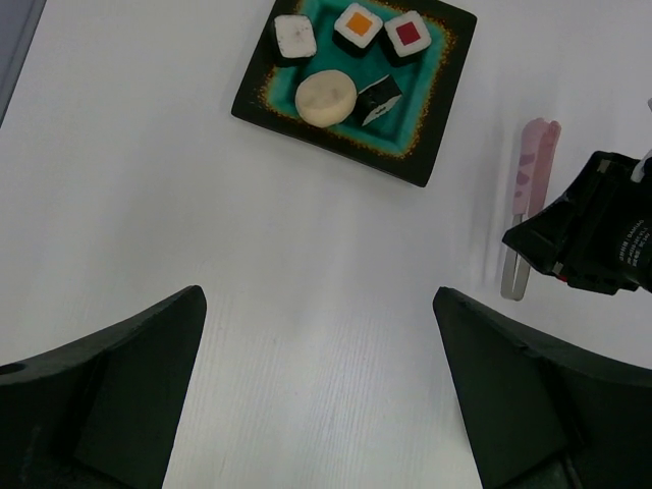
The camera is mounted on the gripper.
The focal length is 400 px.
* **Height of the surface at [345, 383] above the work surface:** 0 cm
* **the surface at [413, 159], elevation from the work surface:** 2 cm
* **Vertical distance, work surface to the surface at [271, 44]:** 2 cm
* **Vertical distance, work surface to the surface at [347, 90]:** 5 cm
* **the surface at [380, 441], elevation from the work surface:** 0 cm
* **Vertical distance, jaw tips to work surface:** 24 cm
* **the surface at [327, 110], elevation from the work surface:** 5 cm
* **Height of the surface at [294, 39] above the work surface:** 4 cm
